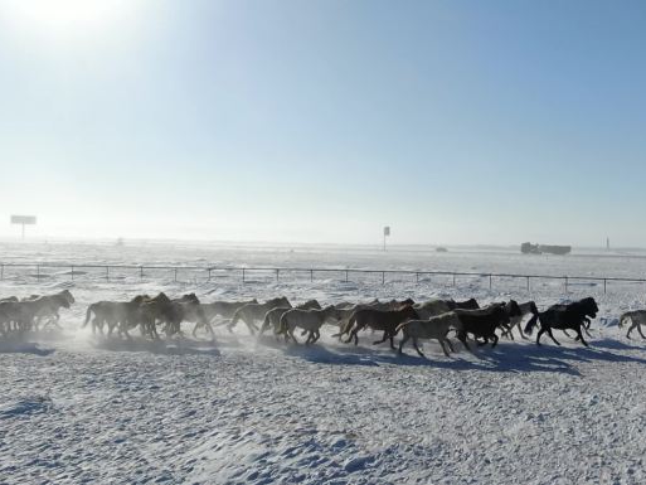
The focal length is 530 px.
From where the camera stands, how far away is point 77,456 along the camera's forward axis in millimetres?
6515

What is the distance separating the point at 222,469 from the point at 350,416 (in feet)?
8.47

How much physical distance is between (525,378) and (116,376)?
828 cm

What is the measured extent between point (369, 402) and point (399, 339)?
643cm

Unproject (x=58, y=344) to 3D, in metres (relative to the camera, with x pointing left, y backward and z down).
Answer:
(7.23, -14.20, 2.80)

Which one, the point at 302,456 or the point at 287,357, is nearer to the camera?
the point at 302,456

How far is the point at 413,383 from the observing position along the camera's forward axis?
1039 centimetres

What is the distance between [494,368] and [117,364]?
8403mm

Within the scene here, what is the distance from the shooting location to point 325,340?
15.4 m

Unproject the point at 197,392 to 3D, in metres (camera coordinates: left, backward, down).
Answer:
(2.27, -9.42, 2.70)

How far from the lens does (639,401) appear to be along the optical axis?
9.22 meters

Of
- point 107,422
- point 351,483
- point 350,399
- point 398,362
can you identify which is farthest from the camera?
point 398,362

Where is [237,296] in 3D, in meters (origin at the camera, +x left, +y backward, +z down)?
(4.32, -26.47, 2.74)

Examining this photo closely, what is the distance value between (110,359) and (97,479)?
6678 mm

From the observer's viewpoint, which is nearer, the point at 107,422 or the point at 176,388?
the point at 107,422

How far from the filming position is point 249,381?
34.0ft

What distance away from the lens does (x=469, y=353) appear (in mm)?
13732

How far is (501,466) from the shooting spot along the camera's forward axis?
21.6 ft

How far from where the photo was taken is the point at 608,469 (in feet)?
21.4

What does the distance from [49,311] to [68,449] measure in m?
11.4

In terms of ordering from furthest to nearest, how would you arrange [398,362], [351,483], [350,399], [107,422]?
1. [398,362]
2. [350,399]
3. [107,422]
4. [351,483]

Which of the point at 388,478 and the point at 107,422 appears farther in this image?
the point at 107,422

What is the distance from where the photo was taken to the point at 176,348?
1407 centimetres
